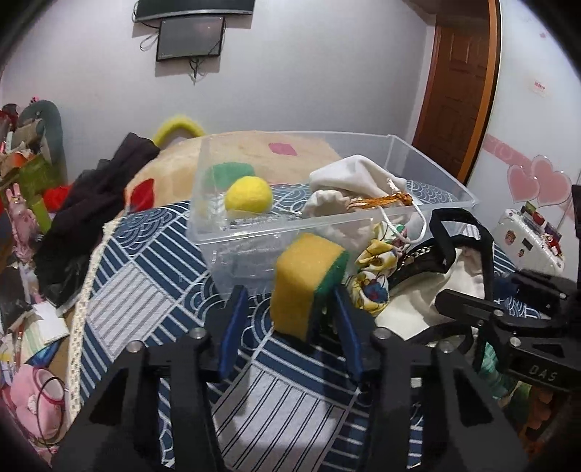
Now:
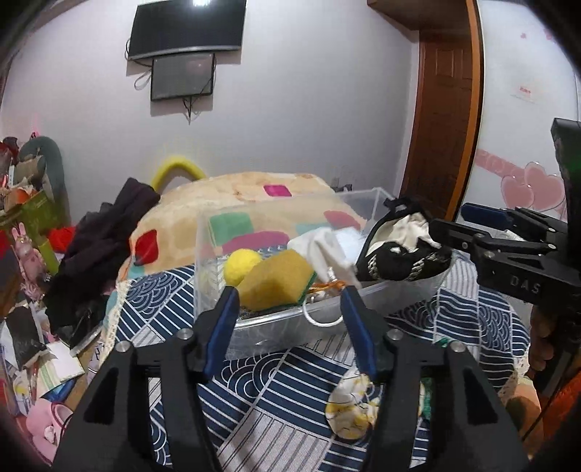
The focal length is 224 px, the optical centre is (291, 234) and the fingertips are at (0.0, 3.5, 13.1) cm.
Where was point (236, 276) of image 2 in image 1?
[240, 202]
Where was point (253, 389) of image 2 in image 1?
[252, 339]
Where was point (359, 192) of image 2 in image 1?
[373, 137]
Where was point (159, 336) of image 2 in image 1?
[143, 273]
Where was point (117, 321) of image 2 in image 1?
[99, 259]
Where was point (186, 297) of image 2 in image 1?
[178, 230]
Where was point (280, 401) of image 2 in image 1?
[287, 355]
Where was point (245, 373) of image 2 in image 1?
[244, 317]
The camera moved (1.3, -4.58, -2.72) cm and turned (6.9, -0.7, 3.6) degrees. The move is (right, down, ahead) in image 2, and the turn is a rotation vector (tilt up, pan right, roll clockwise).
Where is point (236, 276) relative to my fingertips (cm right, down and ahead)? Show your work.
In image 1: (240, 202)
Lens distortion: small
Without the rotation = (240, 202) rotated by (-6.9, 0.7, -3.6) degrees = (242, 232)
Parallax in y = 232 − 276 = -44 px
Pixels from centre = 232 − 234 = -2 px
Depth = (focal length × move down − pixels from centre × move ahead) / parallax = (224 × (-4.58) − (-2) × (-2.72)) / (-44) = (-1025.92 − 5.44) / (-44) = -1031.36 / (-44) = 23.4 cm
Right of the camera = (x − centre x) × depth / focal length = (236 − 291) × 23.4 / 224 = -5.7 cm
Down from the camera = (y − centre y) × depth / focal length = (276 − 234) × 23.4 / 224 = 4.4 cm
From the fingertips = (right, down, depth) − fingertips = (-5.7, 4.4, 23.4) − (0.0, 3.5, 13.1) = (-5.7, 0.9, 10.3) cm
Between the fingers? no
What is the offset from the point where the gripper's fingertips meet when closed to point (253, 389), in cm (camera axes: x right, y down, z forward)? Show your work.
In image 1: (252, 339)
Lens distortion: too large to triangulate
Depth ≈ 16.0 cm
Right of the camera ≈ -3.3 cm
Down from the camera ≈ 13.7 cm
From the fingertips = (right, down, depth) − fingertips = (-3.3, 13.7, 16.0) − (0.0, 3.5, 13.1) = (-3.3, 10.2, 2.9) cm
Between the fingers? no
